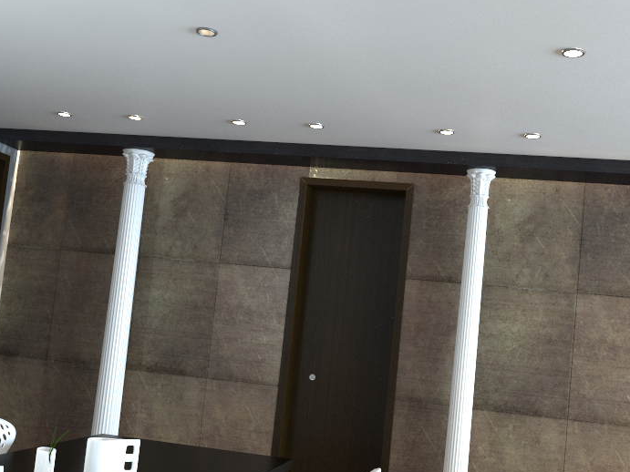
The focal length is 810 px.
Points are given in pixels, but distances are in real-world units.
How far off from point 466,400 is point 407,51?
2.98 metres

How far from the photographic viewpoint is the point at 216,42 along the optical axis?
4509 mm

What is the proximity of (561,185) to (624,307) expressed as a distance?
1.09 metres

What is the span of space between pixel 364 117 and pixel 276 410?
104 inches

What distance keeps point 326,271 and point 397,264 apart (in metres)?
0.62

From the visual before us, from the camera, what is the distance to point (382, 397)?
6846 mm

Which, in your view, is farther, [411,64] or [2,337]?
[2,337]

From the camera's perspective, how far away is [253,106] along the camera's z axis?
5.69 metres

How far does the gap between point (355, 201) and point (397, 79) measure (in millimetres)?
2423

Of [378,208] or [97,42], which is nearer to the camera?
[97,42]

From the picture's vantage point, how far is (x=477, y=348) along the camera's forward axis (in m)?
6.51

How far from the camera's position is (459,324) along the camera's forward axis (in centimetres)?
630

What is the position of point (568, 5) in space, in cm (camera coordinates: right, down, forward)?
(111, -101, 359)

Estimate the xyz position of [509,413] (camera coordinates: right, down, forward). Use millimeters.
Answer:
(1553, 1418, 6390)

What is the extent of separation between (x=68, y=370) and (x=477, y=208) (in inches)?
152

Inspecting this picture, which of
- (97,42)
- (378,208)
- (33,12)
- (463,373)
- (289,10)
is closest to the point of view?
(289,10)

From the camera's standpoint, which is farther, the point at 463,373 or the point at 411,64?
the point at 463,373

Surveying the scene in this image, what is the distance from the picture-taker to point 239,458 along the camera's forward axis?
443cm

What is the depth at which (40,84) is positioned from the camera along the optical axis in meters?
5.70

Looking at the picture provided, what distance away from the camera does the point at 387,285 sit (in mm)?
6974

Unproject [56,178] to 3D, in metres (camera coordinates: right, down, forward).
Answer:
(-2.39, -0.53, 7.52)

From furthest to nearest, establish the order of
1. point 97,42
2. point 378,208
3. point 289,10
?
point 378,208 > point 97,42 > point 289,10

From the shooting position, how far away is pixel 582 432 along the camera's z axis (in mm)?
6254
